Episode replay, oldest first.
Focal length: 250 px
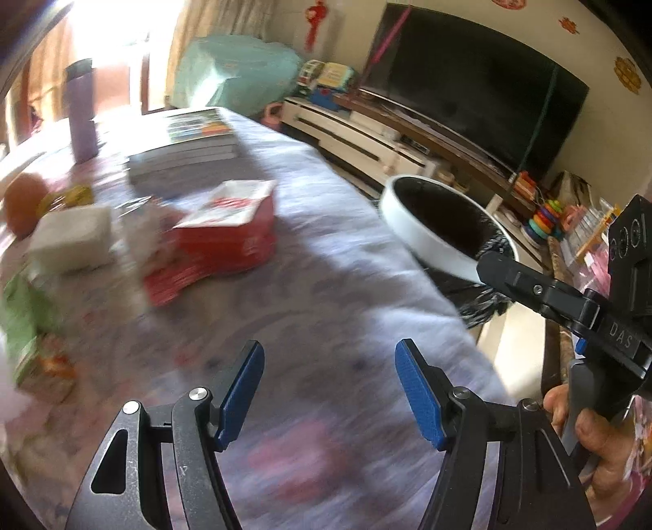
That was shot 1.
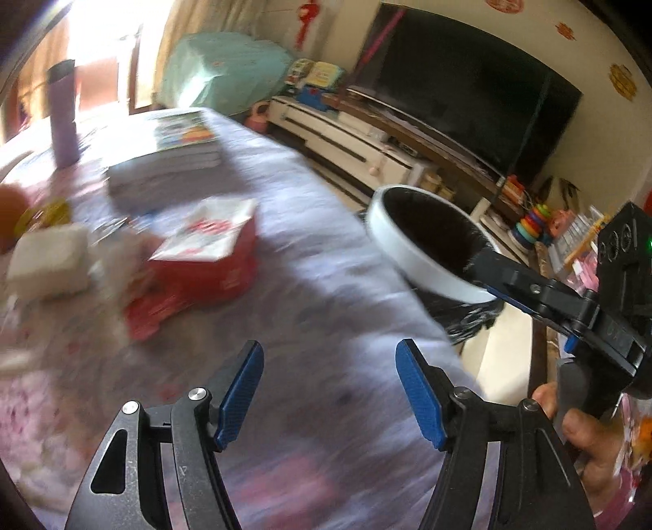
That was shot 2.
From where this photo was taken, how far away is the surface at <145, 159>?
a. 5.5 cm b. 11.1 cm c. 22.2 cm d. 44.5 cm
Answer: c.
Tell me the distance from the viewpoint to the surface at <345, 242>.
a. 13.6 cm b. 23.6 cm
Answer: b.
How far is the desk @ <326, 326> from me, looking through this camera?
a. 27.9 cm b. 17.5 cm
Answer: b.
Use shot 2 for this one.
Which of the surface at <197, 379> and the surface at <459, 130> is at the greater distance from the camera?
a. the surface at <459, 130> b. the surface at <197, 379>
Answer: a.
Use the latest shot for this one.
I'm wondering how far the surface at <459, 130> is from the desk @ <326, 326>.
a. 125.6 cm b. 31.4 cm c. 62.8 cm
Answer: a.
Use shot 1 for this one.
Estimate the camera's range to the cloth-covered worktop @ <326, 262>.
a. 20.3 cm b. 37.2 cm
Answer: a.
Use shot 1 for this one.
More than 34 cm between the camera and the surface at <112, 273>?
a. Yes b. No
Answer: b.
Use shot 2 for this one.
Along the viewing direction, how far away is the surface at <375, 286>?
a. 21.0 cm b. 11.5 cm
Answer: a.
